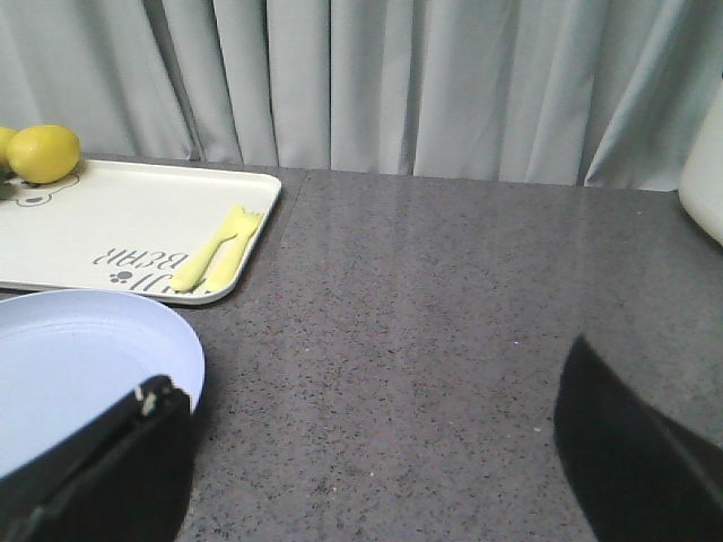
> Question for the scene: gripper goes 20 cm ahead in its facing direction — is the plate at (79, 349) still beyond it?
yes
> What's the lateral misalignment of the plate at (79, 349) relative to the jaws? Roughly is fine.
22 cm to the left
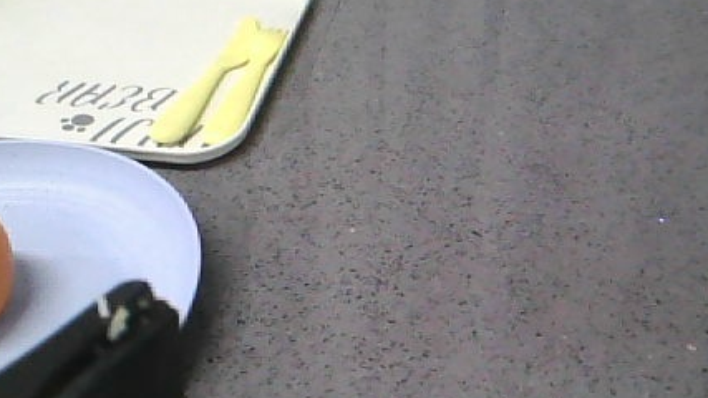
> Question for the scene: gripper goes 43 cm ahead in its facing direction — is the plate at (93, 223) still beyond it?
no
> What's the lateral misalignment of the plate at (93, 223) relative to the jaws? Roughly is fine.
18 cm to the left
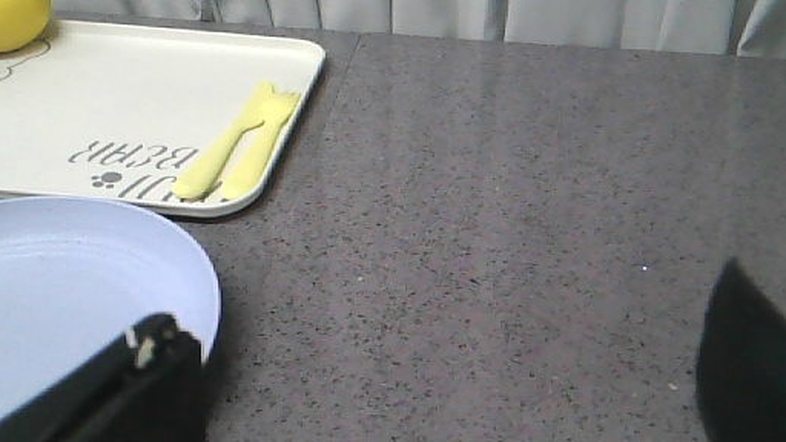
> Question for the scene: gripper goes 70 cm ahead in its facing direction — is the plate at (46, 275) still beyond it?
no
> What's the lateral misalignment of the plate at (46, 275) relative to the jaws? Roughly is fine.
22 cm to the left
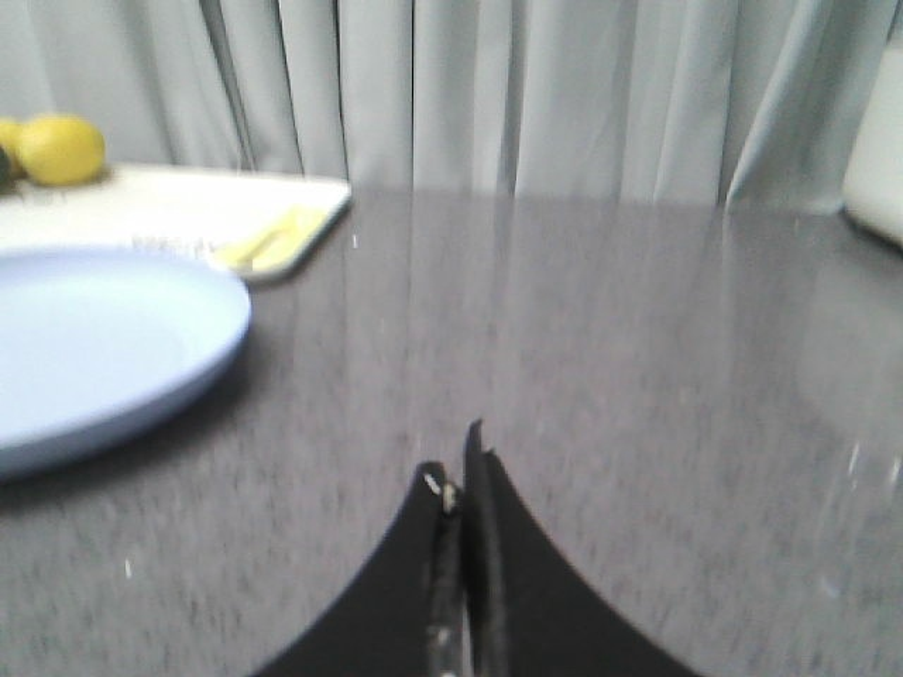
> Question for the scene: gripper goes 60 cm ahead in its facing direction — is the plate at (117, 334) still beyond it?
no
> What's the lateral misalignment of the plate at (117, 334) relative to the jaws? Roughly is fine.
19 cm to the left
